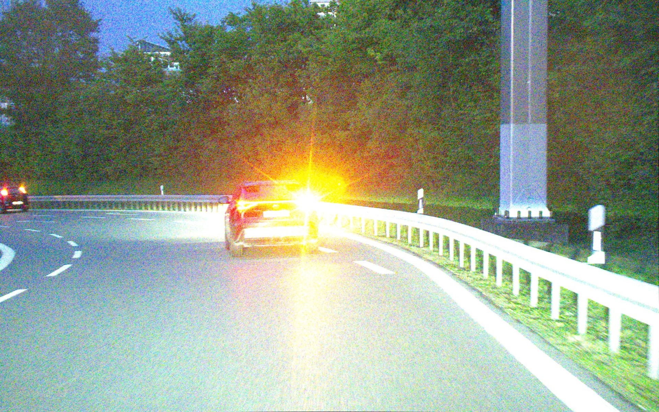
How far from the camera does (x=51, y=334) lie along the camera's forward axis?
1226 centimetres

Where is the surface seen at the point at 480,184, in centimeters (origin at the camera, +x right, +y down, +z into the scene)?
(441, -49, 3394)

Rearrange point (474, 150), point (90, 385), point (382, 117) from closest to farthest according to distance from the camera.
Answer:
point (90, 385)
point (474, 150)
point (382, 117)

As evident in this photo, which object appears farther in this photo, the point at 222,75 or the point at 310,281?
the point at 222,75

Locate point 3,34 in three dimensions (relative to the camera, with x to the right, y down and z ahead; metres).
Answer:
(-20.30, -10.43, 73.81)

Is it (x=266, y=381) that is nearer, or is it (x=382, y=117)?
(x=266, y=381)

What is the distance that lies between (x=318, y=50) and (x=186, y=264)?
25.0 m

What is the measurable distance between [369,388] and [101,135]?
61841mm

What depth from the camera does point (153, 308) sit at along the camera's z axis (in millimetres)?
14657

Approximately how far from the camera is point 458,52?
3710cm

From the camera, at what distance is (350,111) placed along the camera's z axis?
4672cm

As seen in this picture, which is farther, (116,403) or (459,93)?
(459,93)

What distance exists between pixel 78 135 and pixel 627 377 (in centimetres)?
6357

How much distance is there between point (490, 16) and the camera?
33.9 m

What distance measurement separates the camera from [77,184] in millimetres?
70507

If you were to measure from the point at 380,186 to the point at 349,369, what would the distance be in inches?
1348

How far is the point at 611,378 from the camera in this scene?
9300 mm

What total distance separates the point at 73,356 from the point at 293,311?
3982 millimetres

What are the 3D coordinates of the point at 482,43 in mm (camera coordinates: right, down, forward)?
(4602, -4678, 35015)

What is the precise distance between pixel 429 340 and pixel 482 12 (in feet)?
78.7

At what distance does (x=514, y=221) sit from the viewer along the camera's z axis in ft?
80.0

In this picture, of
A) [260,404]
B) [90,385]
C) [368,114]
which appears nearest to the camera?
[260,404]

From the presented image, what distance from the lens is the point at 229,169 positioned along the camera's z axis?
58.9 meters
